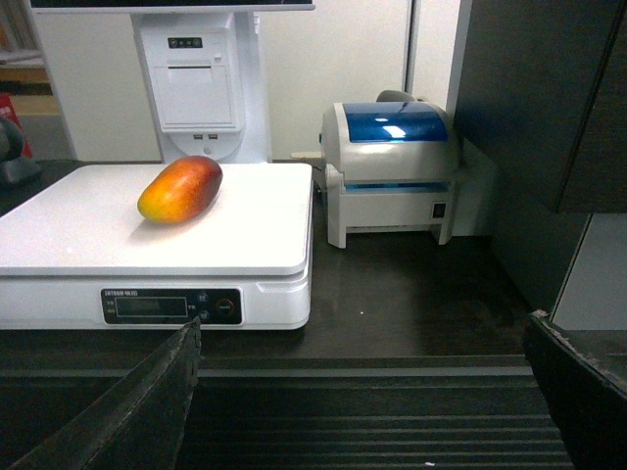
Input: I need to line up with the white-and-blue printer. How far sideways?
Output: 7.4 centimetres right
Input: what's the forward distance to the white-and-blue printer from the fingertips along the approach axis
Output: Around 40.1 centimetres
